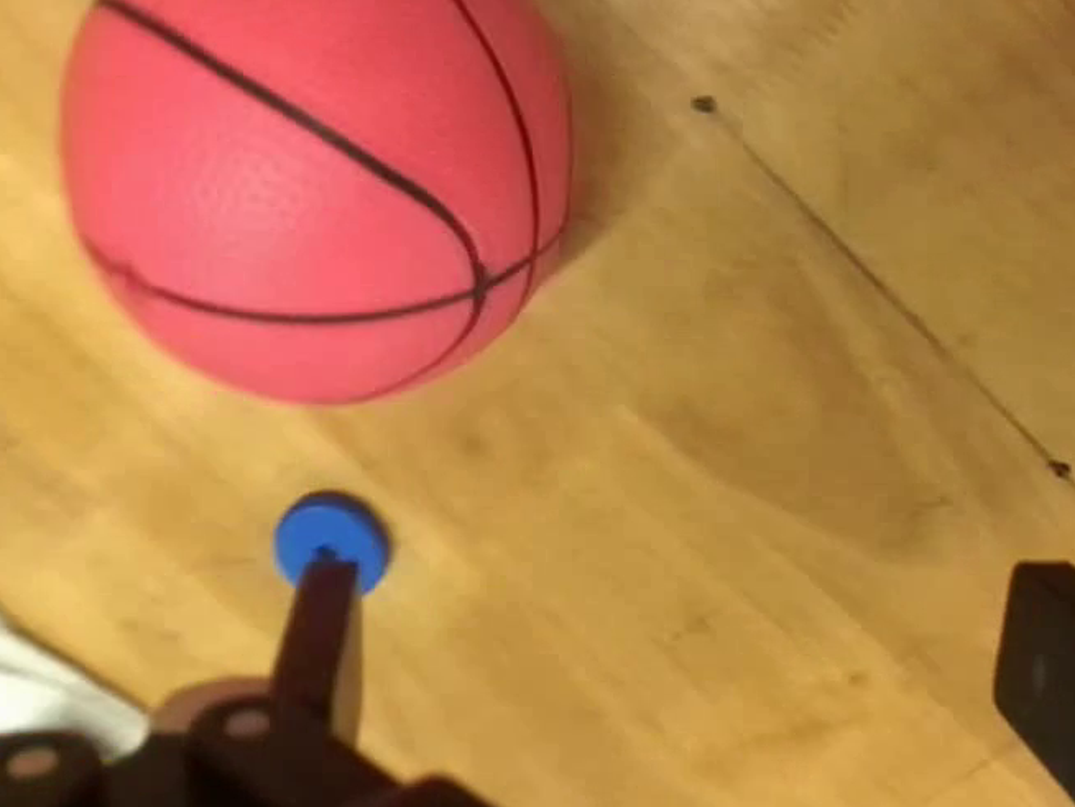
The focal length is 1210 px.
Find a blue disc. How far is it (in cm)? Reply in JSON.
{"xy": [326, 526], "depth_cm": 39.1}
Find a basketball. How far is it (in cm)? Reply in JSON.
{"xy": [318, 99], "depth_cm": 21.6}
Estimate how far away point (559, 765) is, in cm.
42.3
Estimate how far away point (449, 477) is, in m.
0.385
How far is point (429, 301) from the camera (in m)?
0.240
